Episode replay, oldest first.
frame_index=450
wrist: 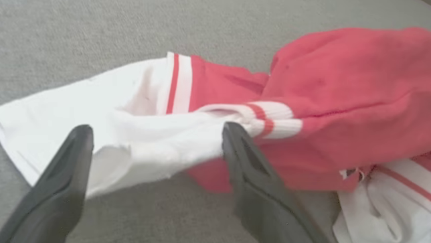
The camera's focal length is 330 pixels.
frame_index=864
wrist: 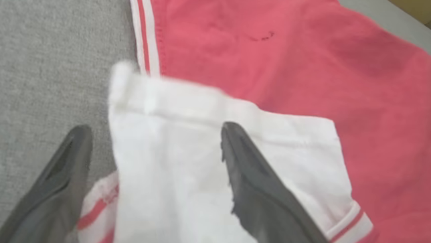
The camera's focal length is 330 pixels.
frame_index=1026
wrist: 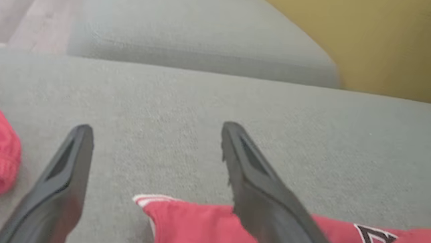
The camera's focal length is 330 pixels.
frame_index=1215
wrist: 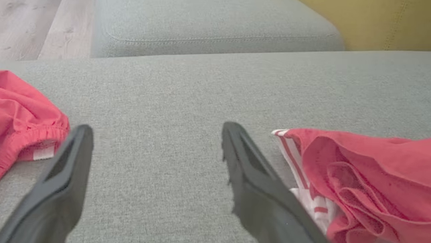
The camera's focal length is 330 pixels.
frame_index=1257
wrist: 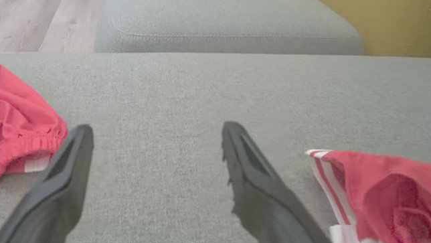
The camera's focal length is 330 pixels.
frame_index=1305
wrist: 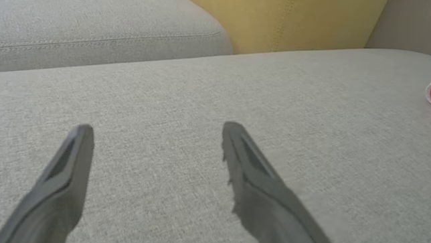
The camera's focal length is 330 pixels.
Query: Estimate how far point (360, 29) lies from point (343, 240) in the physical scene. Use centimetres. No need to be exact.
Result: 65
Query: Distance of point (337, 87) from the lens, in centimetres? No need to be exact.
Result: 36
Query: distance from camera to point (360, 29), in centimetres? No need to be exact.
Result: 74
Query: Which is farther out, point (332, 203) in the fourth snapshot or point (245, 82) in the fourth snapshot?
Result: point (245, 82) in the fourth snapshot
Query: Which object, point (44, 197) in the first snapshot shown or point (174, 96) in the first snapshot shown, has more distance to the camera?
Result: point (174, 96) in the first snapshot shown
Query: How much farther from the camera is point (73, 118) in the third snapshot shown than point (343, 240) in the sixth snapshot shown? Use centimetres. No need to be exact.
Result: 9
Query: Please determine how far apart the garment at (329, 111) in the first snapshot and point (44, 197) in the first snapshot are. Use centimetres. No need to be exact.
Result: 10
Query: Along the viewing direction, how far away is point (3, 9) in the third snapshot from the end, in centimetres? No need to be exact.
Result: 168
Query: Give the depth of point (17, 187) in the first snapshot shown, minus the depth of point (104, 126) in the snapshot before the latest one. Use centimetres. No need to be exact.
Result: -15
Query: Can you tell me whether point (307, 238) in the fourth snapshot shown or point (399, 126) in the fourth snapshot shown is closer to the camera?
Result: point (307, 238) in the fourth snapshot shown
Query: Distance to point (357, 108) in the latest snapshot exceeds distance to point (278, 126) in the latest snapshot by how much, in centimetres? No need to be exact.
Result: 6
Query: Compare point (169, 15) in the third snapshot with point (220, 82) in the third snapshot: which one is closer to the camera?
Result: point (220, 82) in the third snapshot
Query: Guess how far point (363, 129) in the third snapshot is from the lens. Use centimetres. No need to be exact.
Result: 41
